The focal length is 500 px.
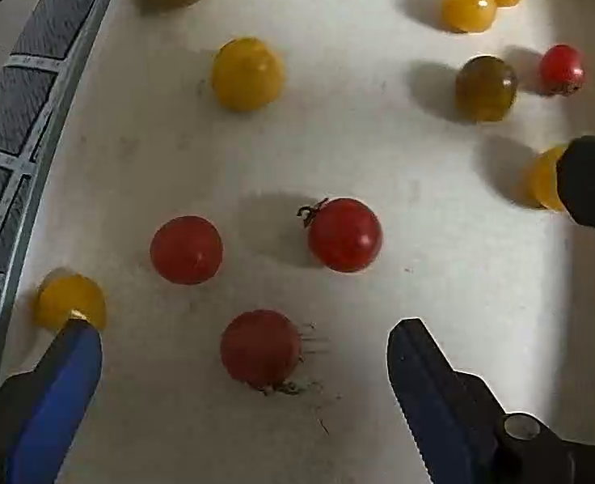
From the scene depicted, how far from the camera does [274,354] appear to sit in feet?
0.446

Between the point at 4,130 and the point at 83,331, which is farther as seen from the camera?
the point at 4,130

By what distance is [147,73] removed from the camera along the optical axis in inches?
6.65

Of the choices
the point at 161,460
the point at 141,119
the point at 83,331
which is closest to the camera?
the point at 83,331

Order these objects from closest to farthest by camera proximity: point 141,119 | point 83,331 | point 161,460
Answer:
point 83,331
point 161,460
point 141,119

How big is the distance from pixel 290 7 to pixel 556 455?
0.559 feet

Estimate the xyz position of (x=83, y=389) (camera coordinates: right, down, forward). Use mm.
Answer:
(-44, 32, 96)

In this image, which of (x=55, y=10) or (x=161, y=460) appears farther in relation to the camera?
(x=55, y=10)

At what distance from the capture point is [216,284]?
0.510ft

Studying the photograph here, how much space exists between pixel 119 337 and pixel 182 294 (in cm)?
2.5

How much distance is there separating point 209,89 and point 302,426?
0.386 feet

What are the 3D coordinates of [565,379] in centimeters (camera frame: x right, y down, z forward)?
(9.7, 5.1, 15.6)

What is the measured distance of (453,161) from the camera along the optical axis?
0.548ft

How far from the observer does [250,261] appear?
157 mm

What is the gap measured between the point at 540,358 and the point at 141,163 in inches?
6.07

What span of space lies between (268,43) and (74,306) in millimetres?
114

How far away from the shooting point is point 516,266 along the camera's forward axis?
162 mm

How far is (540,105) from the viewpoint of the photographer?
6.84 inches

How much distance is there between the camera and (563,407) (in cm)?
15.4

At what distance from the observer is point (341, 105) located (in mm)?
169

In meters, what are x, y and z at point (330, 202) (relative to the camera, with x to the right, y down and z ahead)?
(0.010, -0.012, 0.148)

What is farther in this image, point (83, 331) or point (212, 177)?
point (212, 177)

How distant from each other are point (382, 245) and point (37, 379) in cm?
11.1
